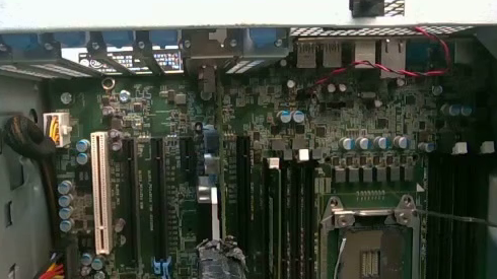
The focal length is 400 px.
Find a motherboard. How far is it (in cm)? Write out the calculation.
Pixel: (296, 162)
Opposite edges: (57, 175), (428, 180)
Span in the image = √((428 - 57)² + (180 - 175)²) = 371 px
Actual span ≈ 27.6 cm
Distance from the camera = focal length · actual span / span in the image = 400 · 27.6 / 371 = 29.8 cm
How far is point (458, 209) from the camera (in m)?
0.299
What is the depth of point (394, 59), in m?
0.261
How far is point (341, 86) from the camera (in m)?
0.279
